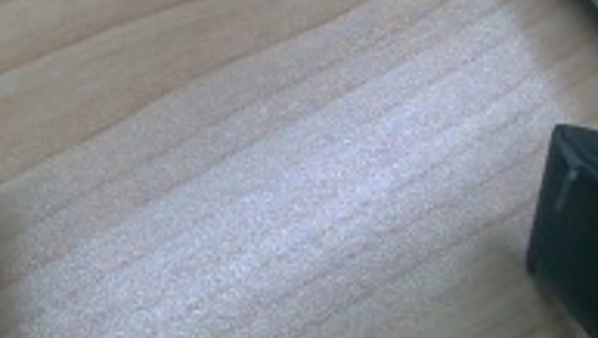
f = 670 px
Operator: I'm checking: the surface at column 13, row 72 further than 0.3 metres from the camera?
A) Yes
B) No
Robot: B
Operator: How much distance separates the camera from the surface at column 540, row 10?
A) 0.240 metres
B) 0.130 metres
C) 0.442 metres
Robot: B
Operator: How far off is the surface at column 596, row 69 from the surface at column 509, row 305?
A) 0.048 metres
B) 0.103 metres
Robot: A
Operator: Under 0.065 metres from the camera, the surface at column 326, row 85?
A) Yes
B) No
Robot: B
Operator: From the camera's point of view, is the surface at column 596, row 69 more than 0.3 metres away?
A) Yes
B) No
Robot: B
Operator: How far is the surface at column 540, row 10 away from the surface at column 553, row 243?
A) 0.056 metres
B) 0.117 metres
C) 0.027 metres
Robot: A
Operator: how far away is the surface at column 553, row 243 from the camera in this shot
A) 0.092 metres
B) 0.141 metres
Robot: A
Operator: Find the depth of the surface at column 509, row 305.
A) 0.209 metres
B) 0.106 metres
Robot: B
